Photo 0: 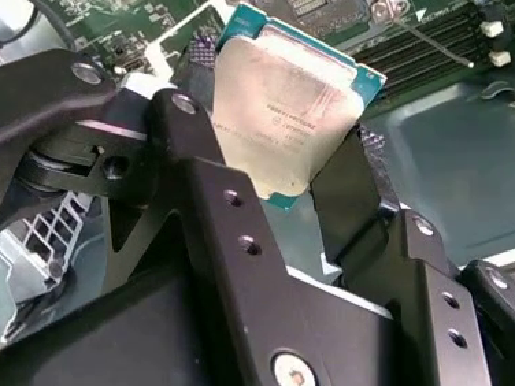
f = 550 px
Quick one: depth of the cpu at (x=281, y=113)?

14.2 centimetres

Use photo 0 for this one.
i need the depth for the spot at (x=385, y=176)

13.7 centimetres

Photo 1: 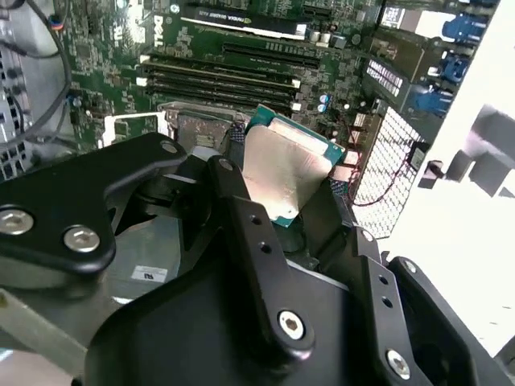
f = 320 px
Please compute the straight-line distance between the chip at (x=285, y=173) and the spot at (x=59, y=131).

32.3 centimetres

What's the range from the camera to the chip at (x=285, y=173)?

14.8 centimetres

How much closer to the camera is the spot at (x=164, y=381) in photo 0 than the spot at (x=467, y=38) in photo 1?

11.2 centimetres

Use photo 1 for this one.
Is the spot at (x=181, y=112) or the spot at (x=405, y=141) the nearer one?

The spot at (x=405, y=141)

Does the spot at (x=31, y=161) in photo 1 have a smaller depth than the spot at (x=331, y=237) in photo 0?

Nope

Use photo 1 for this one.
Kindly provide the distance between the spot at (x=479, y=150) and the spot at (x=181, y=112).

33.0 centimetres

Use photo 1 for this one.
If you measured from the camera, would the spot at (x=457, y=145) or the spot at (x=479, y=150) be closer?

The spot at (x=457, y=145)

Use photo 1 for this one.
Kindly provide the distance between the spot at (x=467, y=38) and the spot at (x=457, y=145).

6.0 centimetres

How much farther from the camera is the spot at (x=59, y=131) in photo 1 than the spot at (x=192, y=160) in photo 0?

26.7 centimetres

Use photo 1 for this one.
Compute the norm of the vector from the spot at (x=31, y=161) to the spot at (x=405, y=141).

40.3 centimetres

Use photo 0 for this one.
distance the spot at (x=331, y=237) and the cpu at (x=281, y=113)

3.4 centimetres

